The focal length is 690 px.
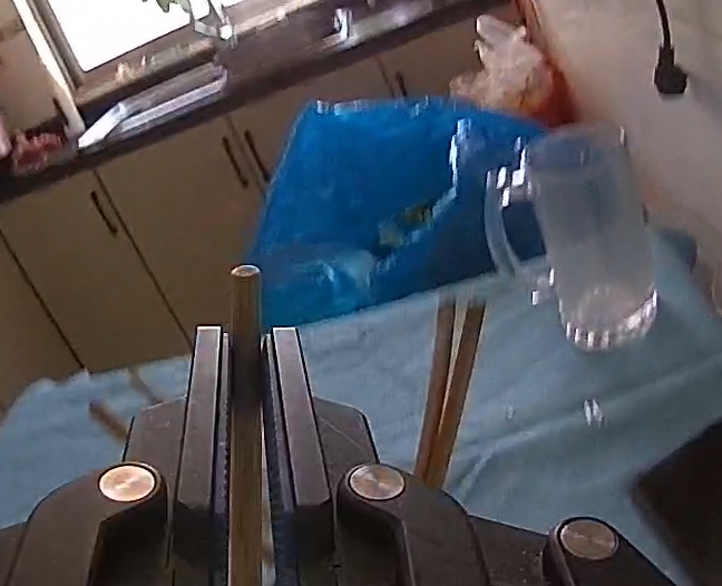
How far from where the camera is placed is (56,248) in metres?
1.69

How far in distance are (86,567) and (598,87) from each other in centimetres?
109.5

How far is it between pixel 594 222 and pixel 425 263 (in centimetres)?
25.9

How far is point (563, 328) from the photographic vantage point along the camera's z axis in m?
0.55

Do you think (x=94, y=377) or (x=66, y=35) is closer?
(x=94, y=377)

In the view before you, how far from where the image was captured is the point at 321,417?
0.10 metres

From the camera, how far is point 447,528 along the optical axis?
0.264ft

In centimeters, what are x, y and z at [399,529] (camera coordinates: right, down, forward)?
(0.5, 2.9, 8.0)

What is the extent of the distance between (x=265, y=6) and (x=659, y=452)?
6.247 ft

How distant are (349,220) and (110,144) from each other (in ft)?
2.99

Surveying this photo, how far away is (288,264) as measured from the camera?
87.0 cm

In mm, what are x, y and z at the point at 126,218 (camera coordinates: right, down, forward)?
(-587, -179, 1641)

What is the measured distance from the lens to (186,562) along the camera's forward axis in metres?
0.07

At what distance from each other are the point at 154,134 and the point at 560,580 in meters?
1.59

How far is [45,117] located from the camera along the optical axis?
2.03 meters

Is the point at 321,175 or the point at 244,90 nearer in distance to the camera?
the point at 321,175

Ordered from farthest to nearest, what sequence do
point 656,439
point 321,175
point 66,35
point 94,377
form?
point 66,35, point 321,175, point 94,377, point 656,439

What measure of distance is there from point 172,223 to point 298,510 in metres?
1.65

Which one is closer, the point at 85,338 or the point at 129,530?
the point at 129,530

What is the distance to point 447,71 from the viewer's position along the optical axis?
146.0 centimetres

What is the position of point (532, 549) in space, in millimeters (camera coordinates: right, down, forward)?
(22, 33, 81)

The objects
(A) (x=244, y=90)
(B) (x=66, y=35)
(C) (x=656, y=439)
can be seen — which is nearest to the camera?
(C) (x=656, y=439)

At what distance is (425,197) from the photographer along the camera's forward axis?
3.001 feet
